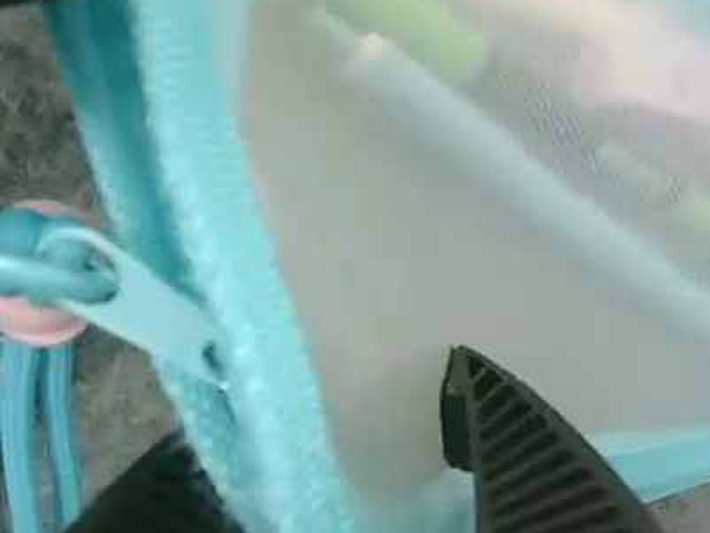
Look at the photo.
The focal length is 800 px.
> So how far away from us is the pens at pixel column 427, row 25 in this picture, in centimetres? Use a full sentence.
Measured from the camera, the pens at pixel column 427, row 25 is 19.8 cm away.
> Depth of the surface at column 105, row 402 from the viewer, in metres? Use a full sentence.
The z-distance from the camera to the surface at column 105, row 402 is 0.199 m.
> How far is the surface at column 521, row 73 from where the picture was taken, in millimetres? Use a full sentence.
The camera sees the surface at column 521, row 73 at a depth of 205 mm.
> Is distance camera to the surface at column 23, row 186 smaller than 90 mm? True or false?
false
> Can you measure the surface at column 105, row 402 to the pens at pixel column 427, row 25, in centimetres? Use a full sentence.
The Euclidean distance from the surface at column 105, row 402 to the pens at pixel column 427, row 25 measures 12.1 cm.
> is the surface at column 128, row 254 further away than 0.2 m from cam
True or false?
false
